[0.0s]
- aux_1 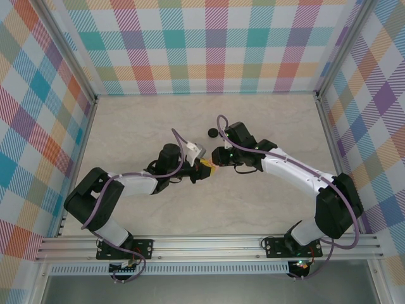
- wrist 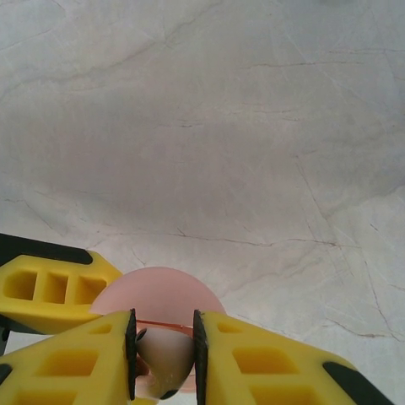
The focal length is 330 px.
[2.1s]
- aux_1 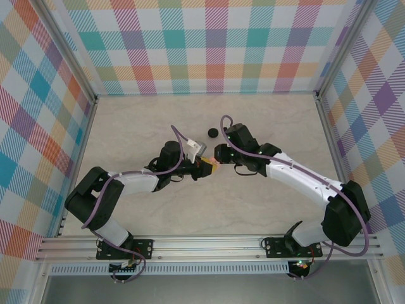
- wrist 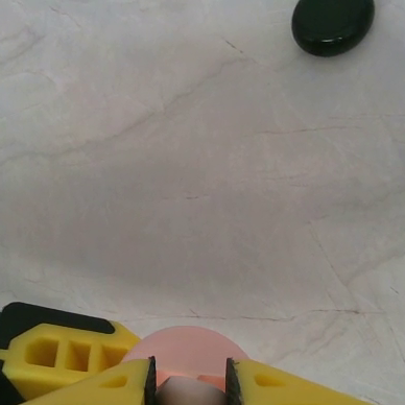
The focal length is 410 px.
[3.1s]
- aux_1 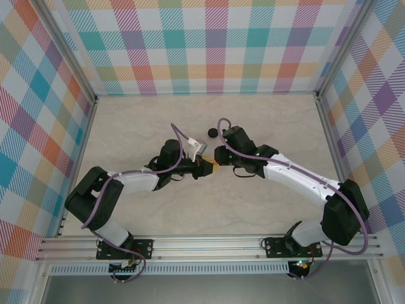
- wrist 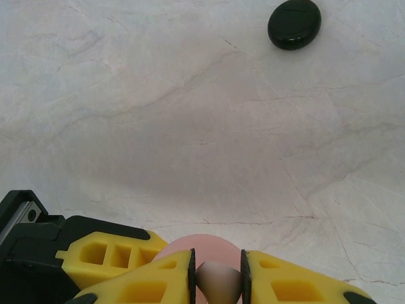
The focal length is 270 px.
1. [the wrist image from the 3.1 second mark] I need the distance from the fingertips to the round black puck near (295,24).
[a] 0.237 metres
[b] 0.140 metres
a
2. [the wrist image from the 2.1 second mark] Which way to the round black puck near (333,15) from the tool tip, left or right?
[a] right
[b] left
a
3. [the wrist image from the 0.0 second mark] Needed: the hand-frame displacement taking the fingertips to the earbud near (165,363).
right by 0.000 metres, then down by 0.005 metres, then back by 0.007 metres
